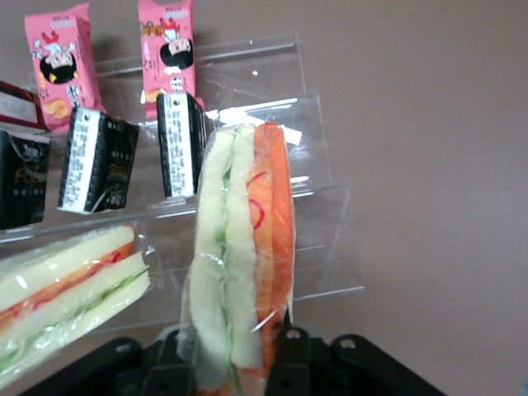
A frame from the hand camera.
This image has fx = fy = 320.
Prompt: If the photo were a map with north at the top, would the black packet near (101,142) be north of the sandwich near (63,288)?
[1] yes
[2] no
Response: 1

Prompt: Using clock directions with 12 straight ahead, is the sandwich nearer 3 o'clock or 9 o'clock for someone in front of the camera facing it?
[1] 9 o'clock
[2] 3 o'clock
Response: 2

